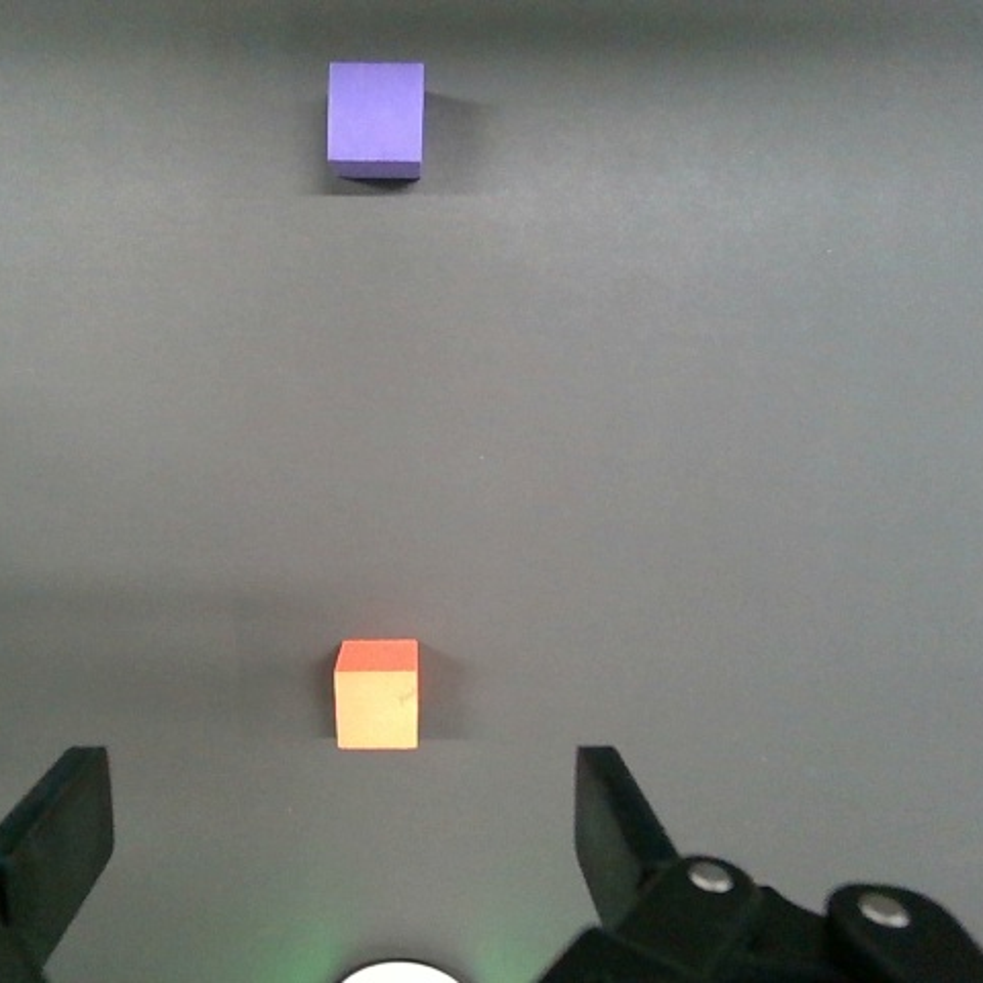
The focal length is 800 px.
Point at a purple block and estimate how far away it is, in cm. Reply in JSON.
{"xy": [377, 97], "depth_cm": 51.4}
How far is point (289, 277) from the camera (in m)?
0.591
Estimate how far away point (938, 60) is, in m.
0.538
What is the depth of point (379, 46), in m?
0.557
